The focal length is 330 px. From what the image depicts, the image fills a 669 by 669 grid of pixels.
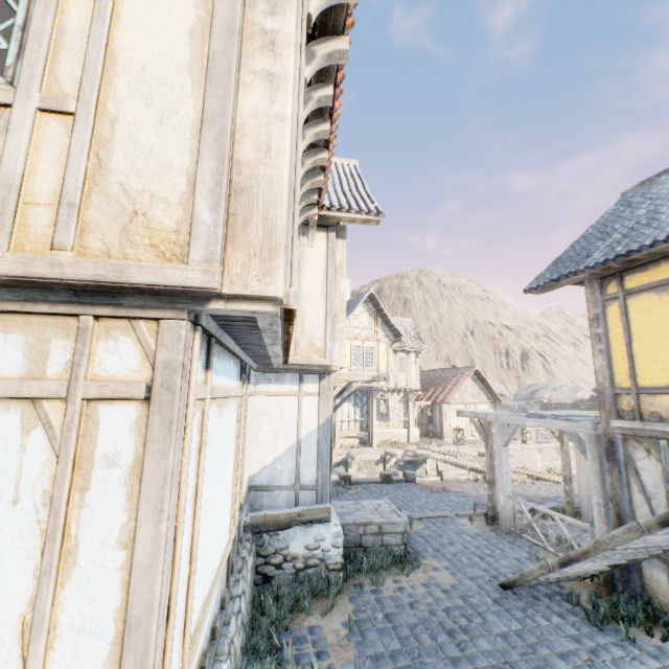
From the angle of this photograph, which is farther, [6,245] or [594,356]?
[594,356]

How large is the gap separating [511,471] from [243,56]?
16792mm

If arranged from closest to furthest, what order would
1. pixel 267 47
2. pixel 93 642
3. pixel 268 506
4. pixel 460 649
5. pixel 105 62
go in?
pixel 93 642 < pixel 105 62 < pixel 267 47 < pixel 460 649 < pixel 268 506

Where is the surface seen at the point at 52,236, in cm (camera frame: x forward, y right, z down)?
(173, -146, -51)

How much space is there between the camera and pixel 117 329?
1919 mm

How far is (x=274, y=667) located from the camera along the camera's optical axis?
13.5 feet

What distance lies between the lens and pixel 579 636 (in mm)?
4961

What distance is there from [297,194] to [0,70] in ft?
5.75

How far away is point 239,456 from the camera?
462cm

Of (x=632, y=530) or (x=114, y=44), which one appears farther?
(x=632, y=530)

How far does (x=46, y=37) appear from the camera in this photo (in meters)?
1.91

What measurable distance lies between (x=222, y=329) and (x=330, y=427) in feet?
15.1

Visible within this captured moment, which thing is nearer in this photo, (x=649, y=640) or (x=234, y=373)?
(x=234, y=373)

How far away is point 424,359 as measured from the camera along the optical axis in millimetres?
77125

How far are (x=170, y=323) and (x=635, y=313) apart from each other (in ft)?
24.6

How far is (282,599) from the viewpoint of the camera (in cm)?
532

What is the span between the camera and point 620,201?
28.3 feet

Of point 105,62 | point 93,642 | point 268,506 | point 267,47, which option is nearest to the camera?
point 93,642

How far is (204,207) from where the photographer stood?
1876mm

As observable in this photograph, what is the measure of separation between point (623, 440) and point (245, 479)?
673 centimetres

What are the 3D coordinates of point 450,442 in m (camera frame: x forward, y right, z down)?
(25.41, 8.77, 8.22)

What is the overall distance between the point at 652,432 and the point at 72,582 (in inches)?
301

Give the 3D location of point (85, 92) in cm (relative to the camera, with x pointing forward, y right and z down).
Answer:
(189, -141, -136)
